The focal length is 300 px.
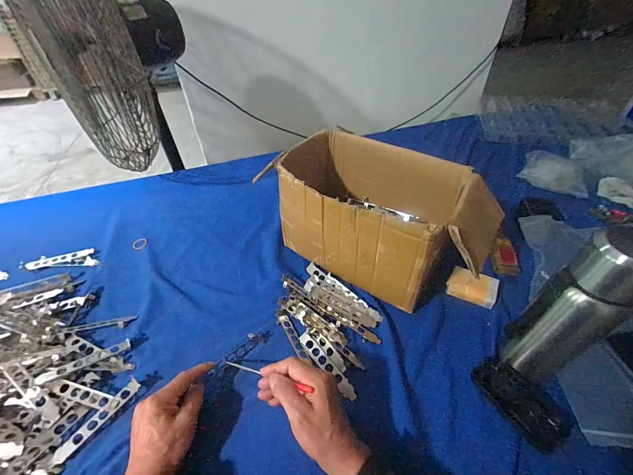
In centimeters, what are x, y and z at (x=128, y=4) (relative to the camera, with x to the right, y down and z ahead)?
(-38.7, -47.8, 61.9)

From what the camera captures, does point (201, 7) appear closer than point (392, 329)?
No

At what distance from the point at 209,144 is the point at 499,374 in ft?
3.826

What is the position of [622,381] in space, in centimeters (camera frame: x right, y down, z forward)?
(45.2, 21.3, 44.5)

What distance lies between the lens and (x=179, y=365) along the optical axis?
0.471 metres

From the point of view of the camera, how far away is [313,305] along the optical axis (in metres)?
0.525

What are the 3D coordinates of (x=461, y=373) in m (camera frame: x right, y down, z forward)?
(0.213, 0.200, 0.441)

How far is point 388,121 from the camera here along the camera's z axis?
1.302 meters

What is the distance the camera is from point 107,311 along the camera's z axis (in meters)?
0.550

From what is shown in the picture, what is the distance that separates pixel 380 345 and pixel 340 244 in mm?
172

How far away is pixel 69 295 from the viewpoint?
1.882ft

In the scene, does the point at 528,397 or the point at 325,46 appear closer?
the point at 528,397

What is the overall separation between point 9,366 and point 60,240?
14.64 inches

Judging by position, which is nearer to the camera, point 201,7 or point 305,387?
point 305,387

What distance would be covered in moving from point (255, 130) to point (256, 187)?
0.426m

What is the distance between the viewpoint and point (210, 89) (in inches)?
40.97

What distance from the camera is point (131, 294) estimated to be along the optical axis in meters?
0.575

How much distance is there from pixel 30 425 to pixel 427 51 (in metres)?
1.432

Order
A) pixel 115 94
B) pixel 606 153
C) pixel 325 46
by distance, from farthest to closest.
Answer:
pixel 325 46 > pixel 606 153 > pixel 115 94

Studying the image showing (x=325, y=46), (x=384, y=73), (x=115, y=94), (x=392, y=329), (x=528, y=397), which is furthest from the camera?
(x=384, y=73)

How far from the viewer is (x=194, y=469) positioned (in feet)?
1.191

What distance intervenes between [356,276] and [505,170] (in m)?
0.549

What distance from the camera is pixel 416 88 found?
1225mm
